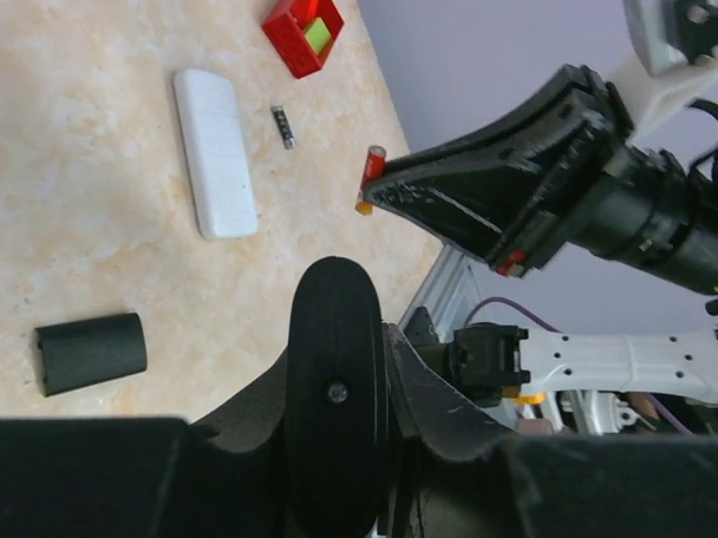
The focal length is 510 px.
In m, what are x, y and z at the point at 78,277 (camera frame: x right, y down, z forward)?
(-0.172, 0.005, 0.309)

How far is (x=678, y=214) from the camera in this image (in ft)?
0.84

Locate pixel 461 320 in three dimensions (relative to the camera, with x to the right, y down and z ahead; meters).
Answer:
(0.163, 0.082, 0.820)

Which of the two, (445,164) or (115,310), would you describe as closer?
(445,164)

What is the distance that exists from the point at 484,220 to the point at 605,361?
316 millimetres

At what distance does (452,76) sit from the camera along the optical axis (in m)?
0.73

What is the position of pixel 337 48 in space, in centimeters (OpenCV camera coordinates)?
(-2.7, -26.7, 61.7)

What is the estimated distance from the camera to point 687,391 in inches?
19.37

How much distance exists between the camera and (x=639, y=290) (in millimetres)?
785

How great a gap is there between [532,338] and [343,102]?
0.35m

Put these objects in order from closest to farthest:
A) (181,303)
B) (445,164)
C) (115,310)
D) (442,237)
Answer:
1. (445,164)
2. (442,237)
3. (115,310)
4. (181,303)

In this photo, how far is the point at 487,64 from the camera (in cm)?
70.5

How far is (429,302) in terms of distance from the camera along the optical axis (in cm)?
73.2

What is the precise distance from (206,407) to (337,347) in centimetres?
33.7

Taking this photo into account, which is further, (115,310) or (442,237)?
(115,310)

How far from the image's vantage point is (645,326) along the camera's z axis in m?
0.81

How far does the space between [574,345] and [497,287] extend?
1.208ft

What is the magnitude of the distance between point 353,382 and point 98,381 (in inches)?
11.31

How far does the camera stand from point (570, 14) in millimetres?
639

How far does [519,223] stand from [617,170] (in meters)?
0.06

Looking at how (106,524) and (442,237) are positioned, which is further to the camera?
(442,237)

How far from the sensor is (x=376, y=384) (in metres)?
0.07

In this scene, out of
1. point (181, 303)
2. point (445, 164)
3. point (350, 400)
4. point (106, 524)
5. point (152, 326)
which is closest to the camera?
point (106, 524)
